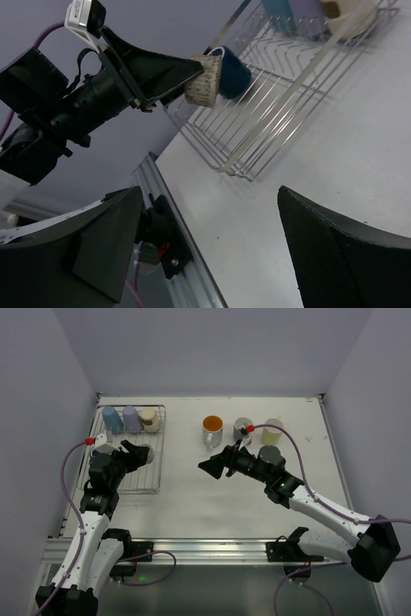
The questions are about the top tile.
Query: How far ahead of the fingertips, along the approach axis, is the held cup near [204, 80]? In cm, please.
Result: The held cup near [204, 80] is 19.1 centimeters ahead.
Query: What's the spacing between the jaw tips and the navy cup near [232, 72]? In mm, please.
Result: Roughly 433 millimeters.
